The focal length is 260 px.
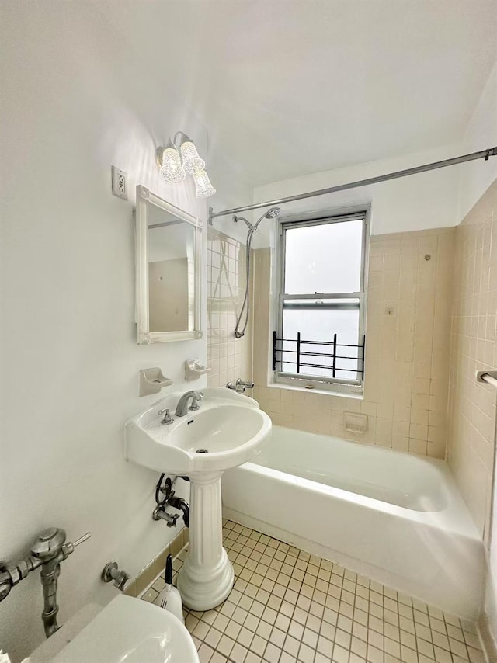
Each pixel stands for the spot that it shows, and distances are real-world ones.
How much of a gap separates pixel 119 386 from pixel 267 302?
1469 mm

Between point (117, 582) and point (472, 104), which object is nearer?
point (117, 582)

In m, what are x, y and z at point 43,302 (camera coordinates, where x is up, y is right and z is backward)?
(0.09, -0.62, -0.78)

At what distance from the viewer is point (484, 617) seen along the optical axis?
1032 millimetres

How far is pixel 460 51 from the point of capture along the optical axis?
3.40 ft

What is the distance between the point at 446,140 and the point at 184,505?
8.20ft

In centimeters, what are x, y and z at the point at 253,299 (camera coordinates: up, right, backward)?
(29, 4, -228)

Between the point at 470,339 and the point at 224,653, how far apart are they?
1.74m

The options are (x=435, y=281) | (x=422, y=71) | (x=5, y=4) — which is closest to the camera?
(x=5, y=4)

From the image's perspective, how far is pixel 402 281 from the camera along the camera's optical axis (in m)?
1.76

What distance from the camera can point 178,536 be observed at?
4.57ft

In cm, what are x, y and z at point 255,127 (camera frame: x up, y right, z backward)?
(118, 4, -149)

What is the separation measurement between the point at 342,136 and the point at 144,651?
7.77 feet

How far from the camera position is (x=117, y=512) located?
1.04 metres

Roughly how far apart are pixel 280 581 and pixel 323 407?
109cm

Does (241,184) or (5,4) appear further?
(241,184)

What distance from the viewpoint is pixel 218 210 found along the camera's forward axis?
173 centimetres

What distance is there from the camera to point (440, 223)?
1652 millimetres

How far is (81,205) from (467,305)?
186 cm

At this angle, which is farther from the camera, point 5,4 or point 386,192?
point 386,192

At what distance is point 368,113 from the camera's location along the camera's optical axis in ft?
4.50

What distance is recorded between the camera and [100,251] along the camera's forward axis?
3.07 feet

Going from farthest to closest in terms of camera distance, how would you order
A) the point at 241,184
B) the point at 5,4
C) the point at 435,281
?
the point at 241,184 > the point at 435,281 > the point at 5,4
